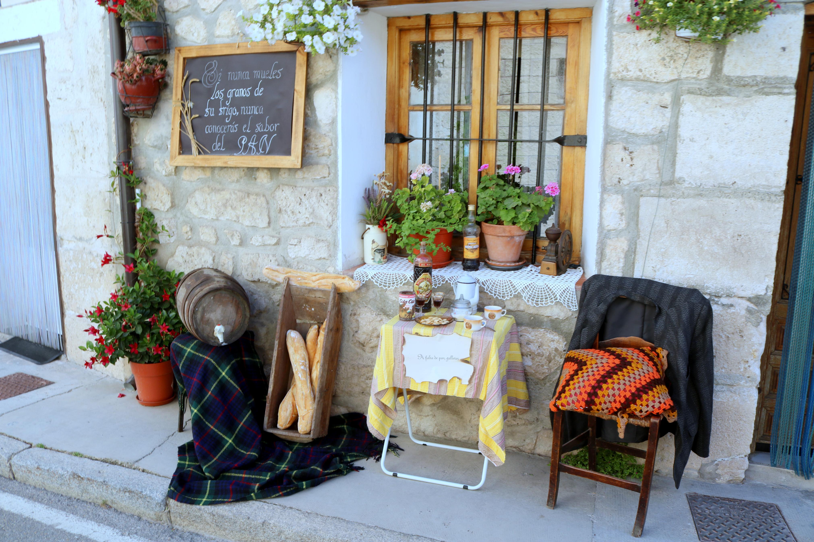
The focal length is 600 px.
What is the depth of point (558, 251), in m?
3.221
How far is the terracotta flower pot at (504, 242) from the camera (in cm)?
331.6
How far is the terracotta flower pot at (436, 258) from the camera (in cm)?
346.5
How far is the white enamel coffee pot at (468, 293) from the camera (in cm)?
309.2
